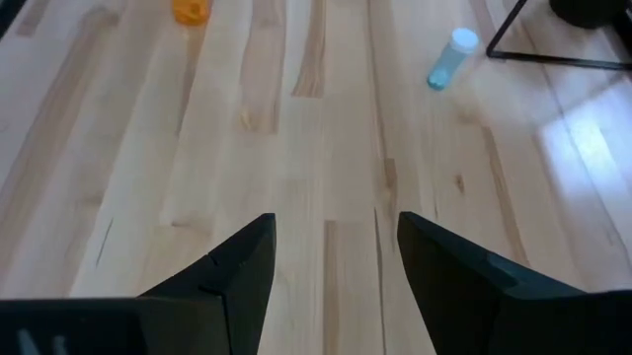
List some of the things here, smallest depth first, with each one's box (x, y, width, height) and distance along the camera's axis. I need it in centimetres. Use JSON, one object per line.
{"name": "light blue vial", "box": [427, 28, 52, 63], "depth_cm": 29.7}
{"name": "black metal stand", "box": [486, 0, 146, 71], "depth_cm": 37.8}

